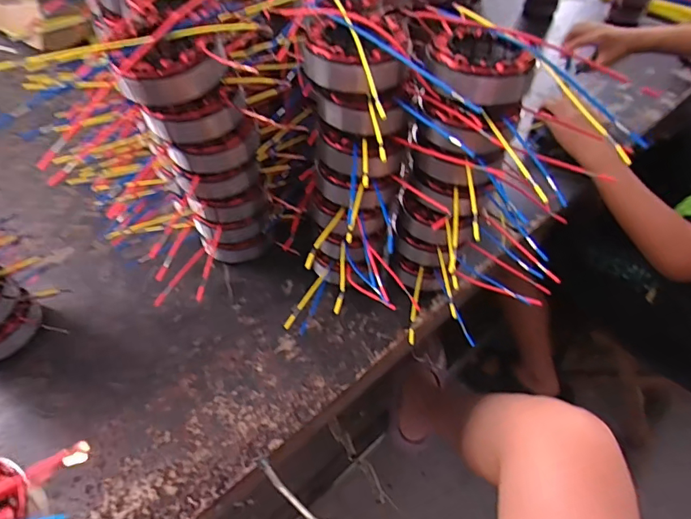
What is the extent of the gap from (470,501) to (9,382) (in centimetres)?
80.4

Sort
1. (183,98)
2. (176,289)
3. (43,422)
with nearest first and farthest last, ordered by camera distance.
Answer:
(183,98) → (43,422) → (176,289)

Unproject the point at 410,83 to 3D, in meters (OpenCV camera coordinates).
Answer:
(0.056, -0.152, 0.383)

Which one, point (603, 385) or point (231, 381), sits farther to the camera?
point (603, 385)

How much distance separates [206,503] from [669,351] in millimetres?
751

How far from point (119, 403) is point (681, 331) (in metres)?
0.786

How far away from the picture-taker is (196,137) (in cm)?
38.2

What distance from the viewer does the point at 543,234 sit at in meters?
0.795

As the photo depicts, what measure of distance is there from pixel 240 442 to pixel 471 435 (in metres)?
0.283

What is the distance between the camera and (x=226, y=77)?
14.63 inches

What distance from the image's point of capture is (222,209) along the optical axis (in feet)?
1.543

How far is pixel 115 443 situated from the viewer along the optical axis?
0.395 m

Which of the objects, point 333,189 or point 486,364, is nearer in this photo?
point 333,189

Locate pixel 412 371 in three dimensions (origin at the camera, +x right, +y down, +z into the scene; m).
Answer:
(0.122, 0.202, 0.799)

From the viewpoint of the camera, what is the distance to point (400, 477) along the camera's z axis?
35.53 inches

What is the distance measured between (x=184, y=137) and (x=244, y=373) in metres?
0.233

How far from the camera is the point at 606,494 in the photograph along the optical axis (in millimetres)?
381

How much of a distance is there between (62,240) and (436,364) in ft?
2.051

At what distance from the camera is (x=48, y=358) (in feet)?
1.460

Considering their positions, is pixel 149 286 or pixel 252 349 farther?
pixel 149 286

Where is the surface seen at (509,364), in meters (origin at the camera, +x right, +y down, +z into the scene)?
(0.343, 0.220, 0.925)

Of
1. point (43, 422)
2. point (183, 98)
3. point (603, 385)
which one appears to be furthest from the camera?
point (603, 385)

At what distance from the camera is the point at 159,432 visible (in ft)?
1.322
